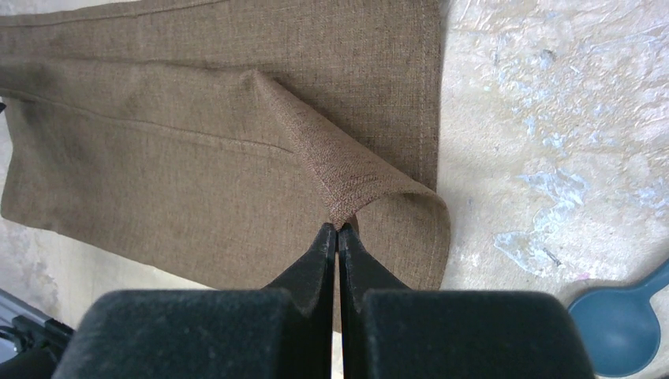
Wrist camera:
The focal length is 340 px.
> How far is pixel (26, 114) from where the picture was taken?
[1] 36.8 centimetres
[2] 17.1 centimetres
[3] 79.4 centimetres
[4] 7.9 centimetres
1
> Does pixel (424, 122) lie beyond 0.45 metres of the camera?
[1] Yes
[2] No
2
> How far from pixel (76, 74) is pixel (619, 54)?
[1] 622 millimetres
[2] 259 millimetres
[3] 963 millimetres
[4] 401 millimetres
4
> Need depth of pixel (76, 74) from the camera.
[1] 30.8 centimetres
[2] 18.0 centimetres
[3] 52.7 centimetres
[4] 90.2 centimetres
1
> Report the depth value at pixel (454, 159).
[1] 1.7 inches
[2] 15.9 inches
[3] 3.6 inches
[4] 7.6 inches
4
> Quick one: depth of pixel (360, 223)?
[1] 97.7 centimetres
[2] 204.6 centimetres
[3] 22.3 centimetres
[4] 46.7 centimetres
3
